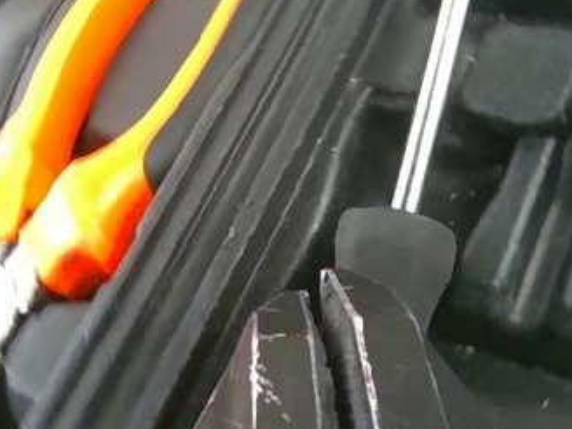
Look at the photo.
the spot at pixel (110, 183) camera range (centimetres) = 12
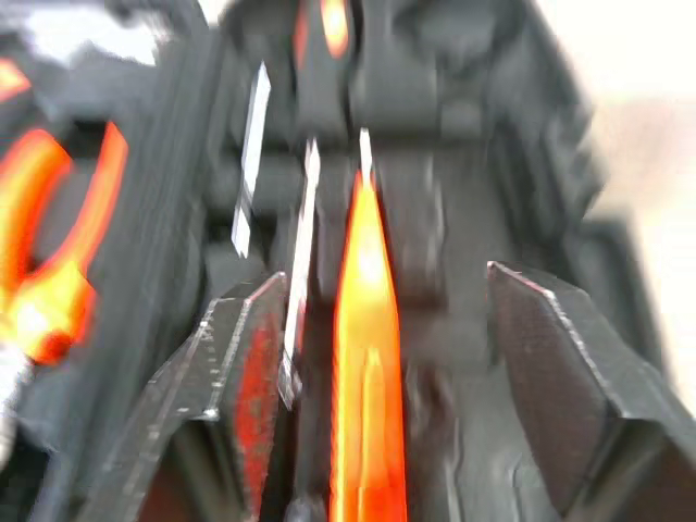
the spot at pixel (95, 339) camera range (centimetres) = 12
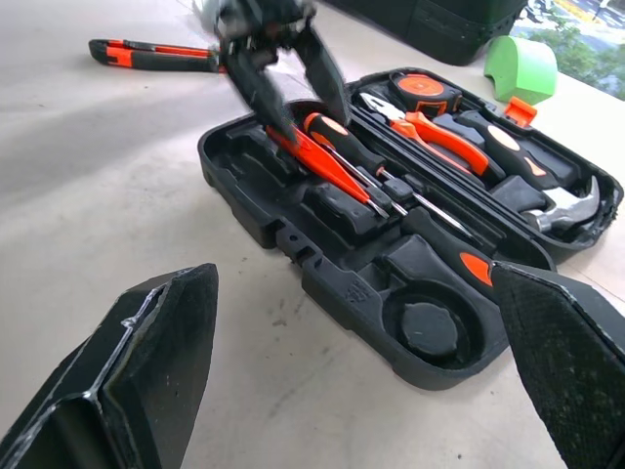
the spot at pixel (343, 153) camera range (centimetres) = 31
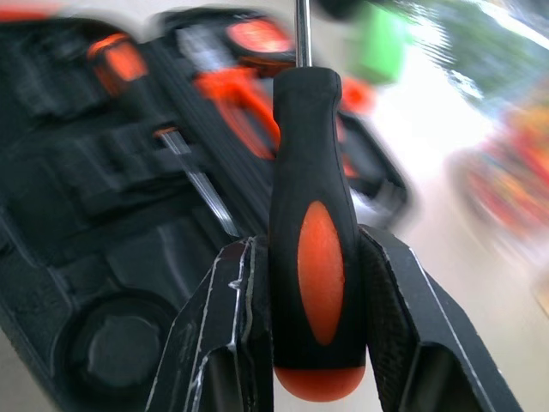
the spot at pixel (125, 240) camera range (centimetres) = 18
